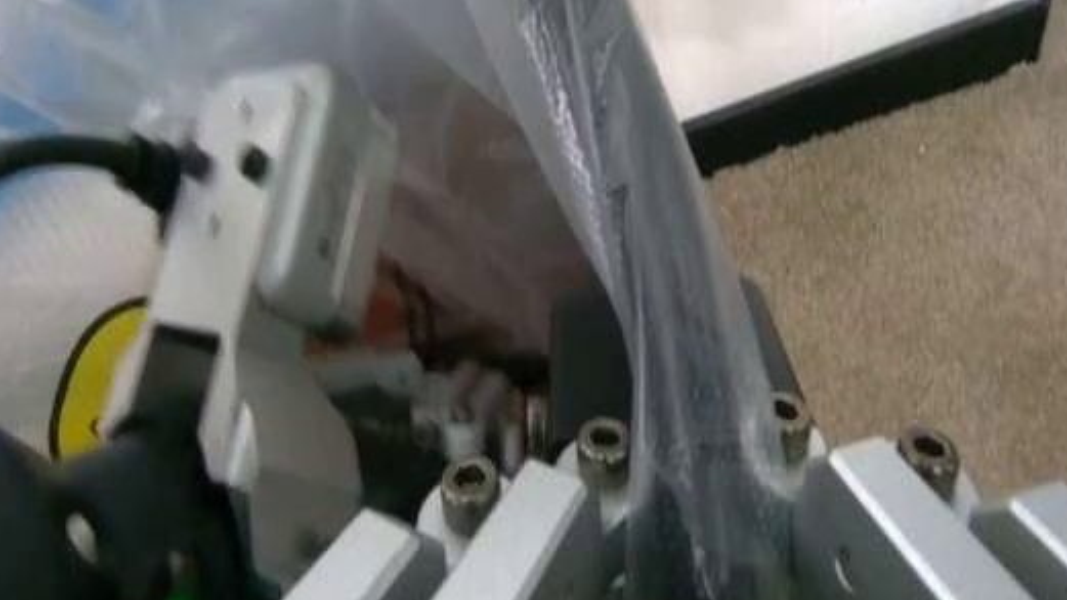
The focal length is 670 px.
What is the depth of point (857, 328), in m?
0.49
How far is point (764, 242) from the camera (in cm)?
54.9
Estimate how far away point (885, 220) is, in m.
0.53
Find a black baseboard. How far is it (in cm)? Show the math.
Location: (975, 50)
Opposite edges: (867, 57), (888, 112)
Span in the image = √((888 − 867)² + (112 − 57)²) = 59 px
Physical span ≈ 4.8 cm
Distance from the camera = focal length × physical span / span in the image = 670 × 4.8 / 59 = 54.5 cm
